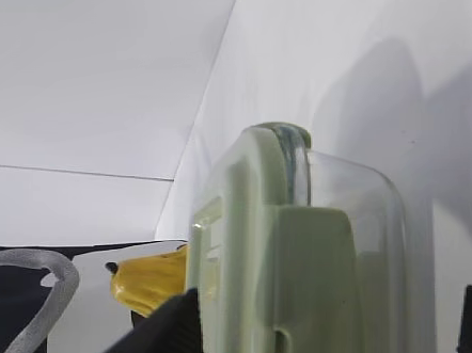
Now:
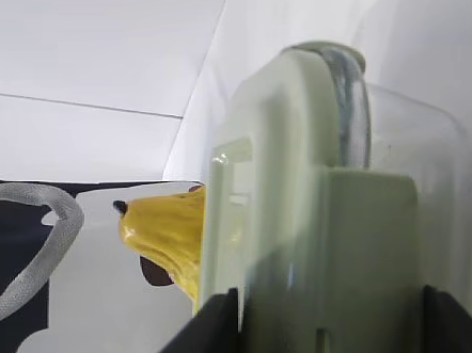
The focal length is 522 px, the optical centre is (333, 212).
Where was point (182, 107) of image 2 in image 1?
[172, 171]
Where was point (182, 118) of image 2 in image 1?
[172, 181]
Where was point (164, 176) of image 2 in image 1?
[156, 236]
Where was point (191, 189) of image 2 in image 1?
[178, 248]
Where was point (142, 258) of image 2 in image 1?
[132, 312]
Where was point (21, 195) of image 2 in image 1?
[23, 260]
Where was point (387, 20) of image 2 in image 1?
[327, 109]
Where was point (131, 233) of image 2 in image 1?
[121, 289]
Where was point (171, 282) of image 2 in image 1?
hidden
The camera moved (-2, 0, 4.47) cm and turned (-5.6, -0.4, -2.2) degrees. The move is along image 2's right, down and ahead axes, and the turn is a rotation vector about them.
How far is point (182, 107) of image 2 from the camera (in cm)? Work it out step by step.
Match in image 1: (172, 171)
Lens distortion: small
Without the rotation = (172, 171) rotated by (5.6, 0.4, 2.2) degrees = (177, 113)
Disparity in y = 113 - 107 = 6 px, too small to triangulate
Depth by eye ~ 73.3 cm
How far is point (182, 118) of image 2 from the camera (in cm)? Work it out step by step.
Match in image 1: (172, 181)
Lens distortion: small
Without the rotation = (172, 181) rotated by (5.6, 0.4, 2.2) degrees = (177, 123)
Disparity in x = 177 - 182 = -5 px, too small to triangulate
Depth by eye ~ 76.9 cm
